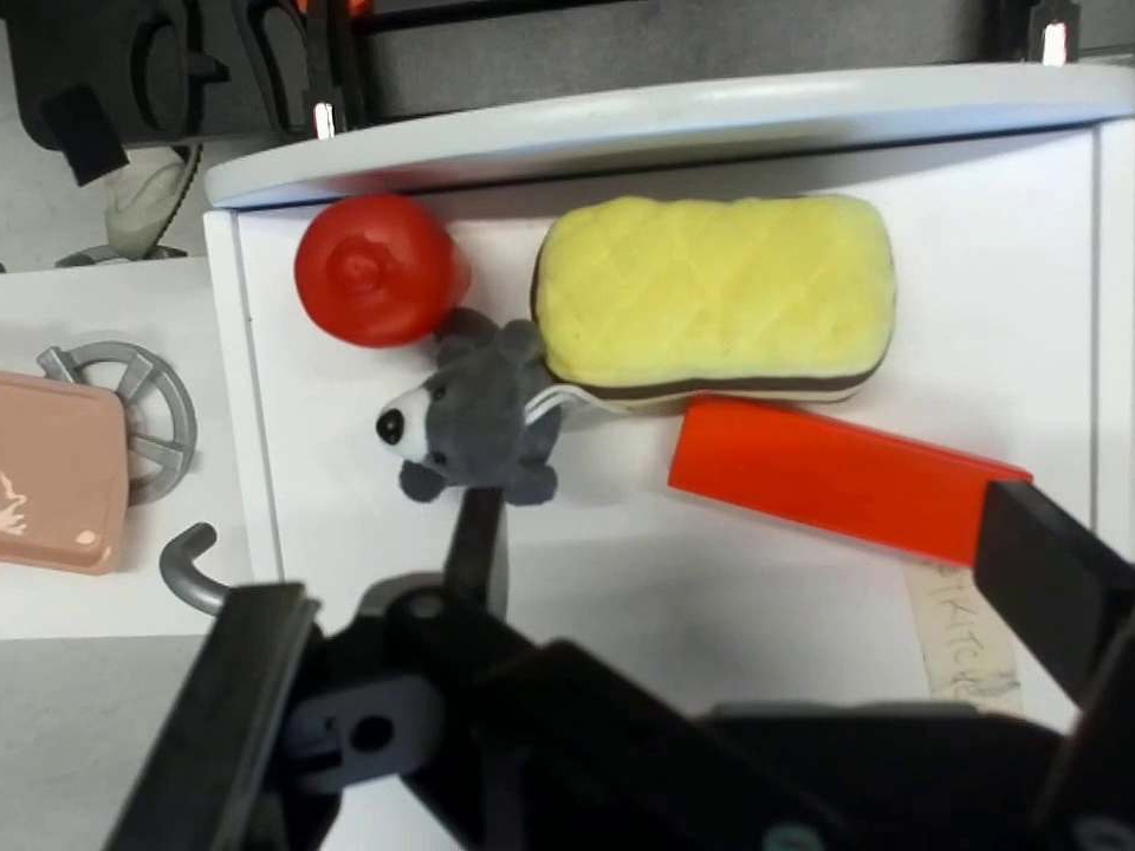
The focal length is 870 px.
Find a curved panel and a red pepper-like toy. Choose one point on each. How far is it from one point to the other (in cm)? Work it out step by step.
Curved panel: pixel (687, 117), depth ~ 18.9 cm
Red pepper-like toy: pixel (373, 273), depth ~ 20.7 cm
Offset in the image plane ~ 7.9 cm
Depth offset = 20.7 - 18.9 = 1.8 cm
Total distance = sqrt(offset in the image plane**2 + depth offset**2) = sqrt(7.9**2 + 1.8**2) = 8.1 cm
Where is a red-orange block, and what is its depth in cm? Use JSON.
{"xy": [840, 473], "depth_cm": 23.3}
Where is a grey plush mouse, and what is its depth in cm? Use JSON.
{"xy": [484, 408], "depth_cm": 20.5}
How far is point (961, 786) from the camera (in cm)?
8.5
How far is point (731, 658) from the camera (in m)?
0.26
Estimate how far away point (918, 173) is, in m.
0.23
